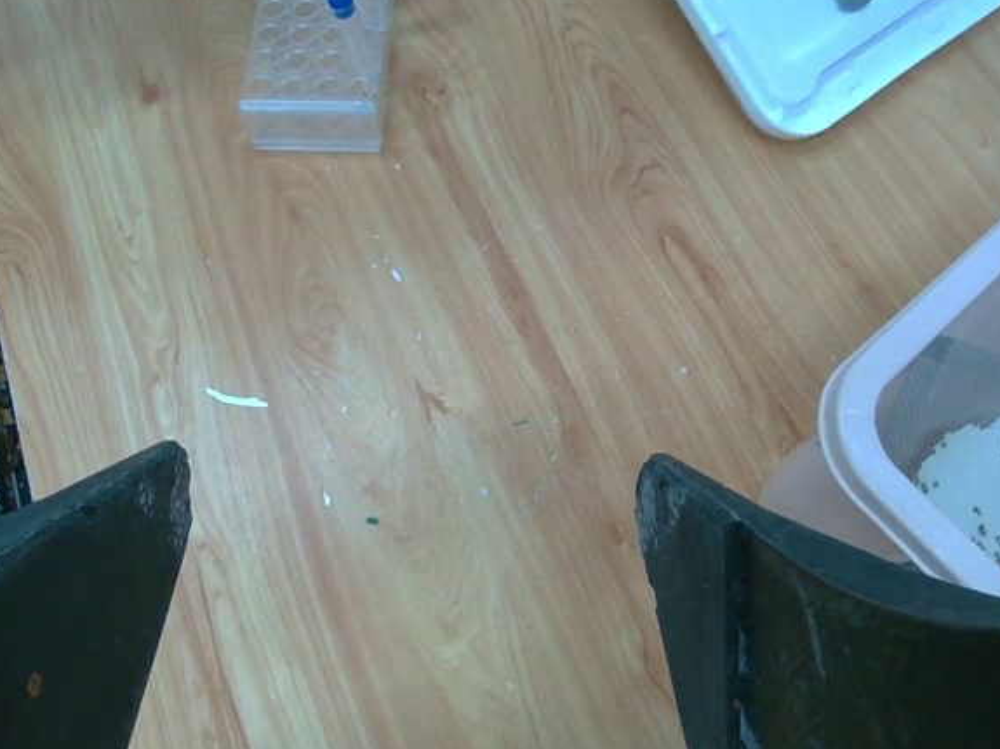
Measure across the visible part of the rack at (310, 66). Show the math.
True size ≈ 7.8 cm
Edge pixels: (250, 49), (387, 61)
Apparent size = √((387 - 250)² + (61 - 49)²) = 138 px
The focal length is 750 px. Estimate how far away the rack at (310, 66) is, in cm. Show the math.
Distance from the camera = focal length · true size / apparent size = 750 · 7.8 / 138 = 42.4 cm
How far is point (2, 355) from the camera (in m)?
0.397
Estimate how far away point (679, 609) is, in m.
0.121
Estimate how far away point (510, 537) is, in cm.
35.7
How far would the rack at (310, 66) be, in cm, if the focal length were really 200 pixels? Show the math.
Distance from the camera = focal length · true size / apparent size = 200 · 7.8 / 138 = 11.3 cm
